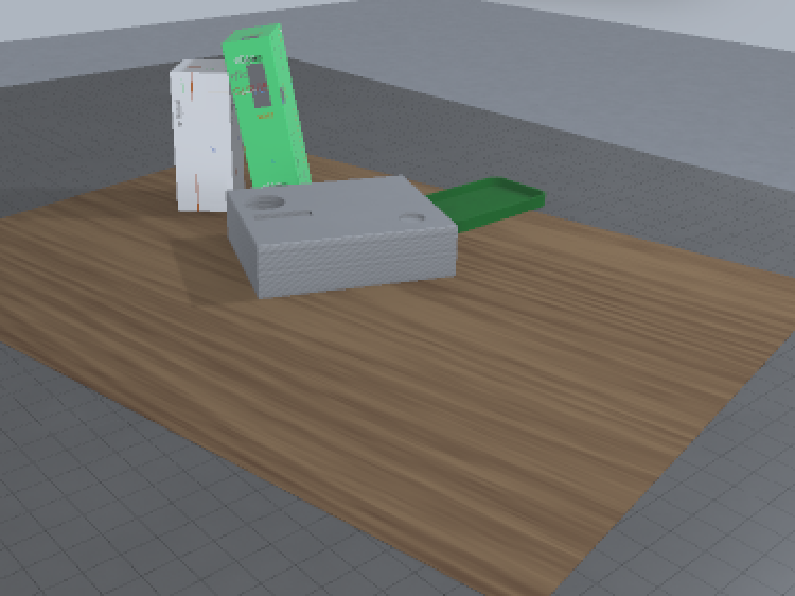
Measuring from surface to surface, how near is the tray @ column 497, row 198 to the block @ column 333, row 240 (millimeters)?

9

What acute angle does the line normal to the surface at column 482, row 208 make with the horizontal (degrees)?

85

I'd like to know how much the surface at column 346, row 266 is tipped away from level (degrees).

90

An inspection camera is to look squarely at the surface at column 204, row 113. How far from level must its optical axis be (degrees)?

0

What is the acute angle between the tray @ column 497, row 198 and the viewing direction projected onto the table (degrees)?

47

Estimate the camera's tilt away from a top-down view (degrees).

65

